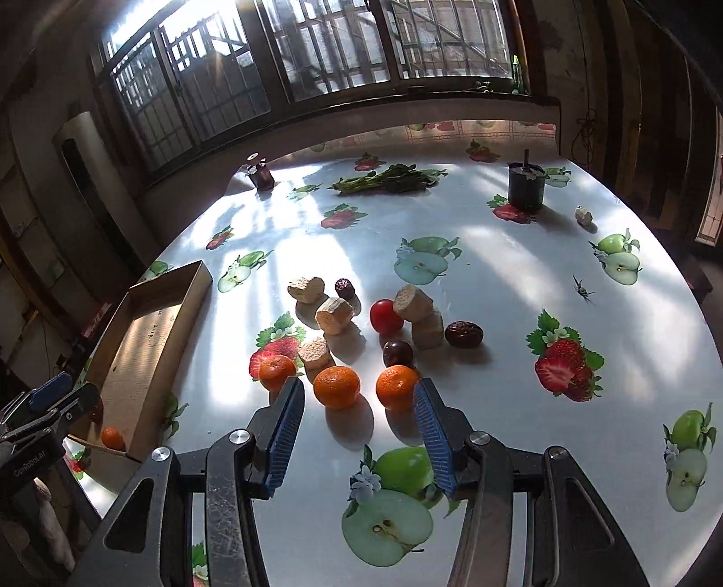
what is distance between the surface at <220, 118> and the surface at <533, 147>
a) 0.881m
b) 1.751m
b)
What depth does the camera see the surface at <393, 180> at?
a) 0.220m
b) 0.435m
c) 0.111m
b)
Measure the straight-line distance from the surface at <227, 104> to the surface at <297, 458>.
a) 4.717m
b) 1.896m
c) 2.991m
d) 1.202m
b)
